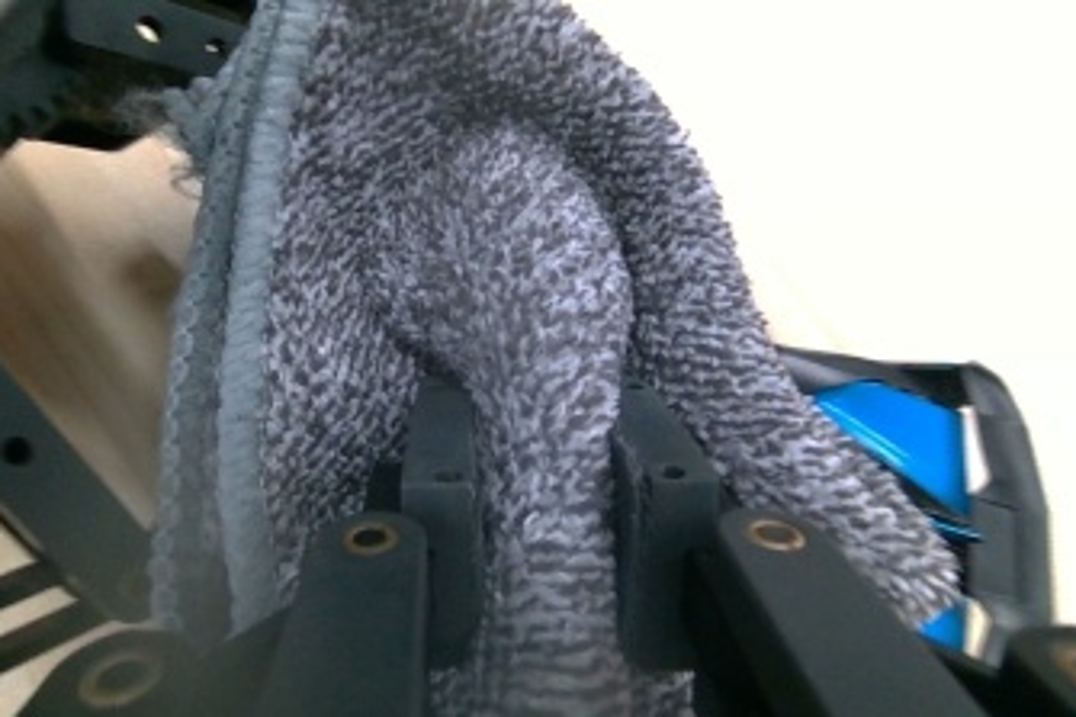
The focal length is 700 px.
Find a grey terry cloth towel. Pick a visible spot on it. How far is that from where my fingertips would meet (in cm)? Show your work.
Where the fingertips would meet: at (523, 425), depth ~ 11.2 cm
Grey terry cloth towel: at (460, 226), depth ~ 8.5 cm
Ahead = object depth - fingertip depth = 8.5 - 11.2 = -2.7 cm
Right of the fingertips ~ -1.0 cm
Down from the fingertips ~ -2.6 cm
Distance = sqrt(ahead**2 + right**2 + down**2) = sqrt((-2.7)**2 + (-1.0)**2 + (-2.6)**2) = 3.9 cm
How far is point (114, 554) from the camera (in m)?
0.090
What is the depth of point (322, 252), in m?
0.082
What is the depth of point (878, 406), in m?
0.131
